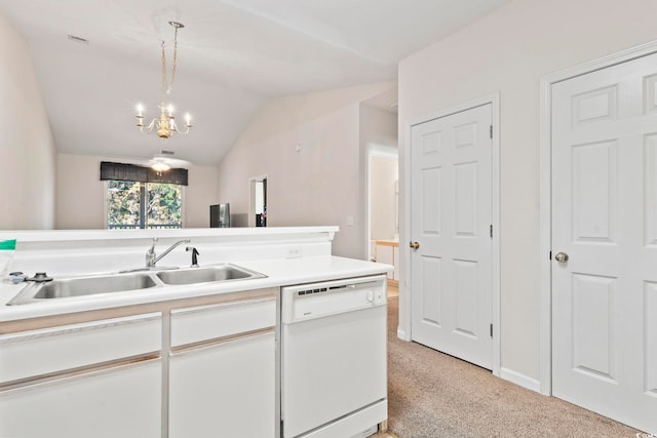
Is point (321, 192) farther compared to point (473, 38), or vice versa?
point (321, 192)

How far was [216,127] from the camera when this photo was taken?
729 centimetres

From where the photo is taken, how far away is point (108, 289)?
1.65 m

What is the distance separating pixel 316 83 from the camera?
179 inches

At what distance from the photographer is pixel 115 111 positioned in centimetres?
627

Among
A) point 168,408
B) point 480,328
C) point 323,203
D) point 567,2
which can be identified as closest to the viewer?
point 168,408

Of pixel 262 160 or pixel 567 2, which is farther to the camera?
pixel 262 160

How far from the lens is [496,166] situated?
241cm

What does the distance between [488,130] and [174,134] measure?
675cm

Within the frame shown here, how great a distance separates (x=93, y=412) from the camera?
3.70 ft

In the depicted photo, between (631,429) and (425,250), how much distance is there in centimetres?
162

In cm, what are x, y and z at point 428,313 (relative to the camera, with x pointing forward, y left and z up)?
(292, -86, -81)

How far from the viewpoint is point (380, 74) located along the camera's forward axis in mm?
3781

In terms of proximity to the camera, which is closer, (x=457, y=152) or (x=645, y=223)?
(x=645, y=223)

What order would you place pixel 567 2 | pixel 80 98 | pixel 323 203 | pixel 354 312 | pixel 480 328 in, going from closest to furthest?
pixel 354 312, pixel 567 2, pixel 480 328, pixel 323 203, pixel 80 98

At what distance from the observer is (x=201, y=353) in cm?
131

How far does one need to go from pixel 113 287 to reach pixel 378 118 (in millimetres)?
3754

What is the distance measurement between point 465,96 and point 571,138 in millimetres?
869

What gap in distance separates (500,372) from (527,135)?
1.63 meters

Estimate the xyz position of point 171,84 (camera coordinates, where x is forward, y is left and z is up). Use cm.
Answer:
(570, 264, 227)

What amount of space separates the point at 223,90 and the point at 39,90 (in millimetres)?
2706

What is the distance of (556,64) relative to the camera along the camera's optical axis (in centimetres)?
207

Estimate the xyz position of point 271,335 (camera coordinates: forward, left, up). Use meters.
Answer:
(1.47, 0.25, -0.51)
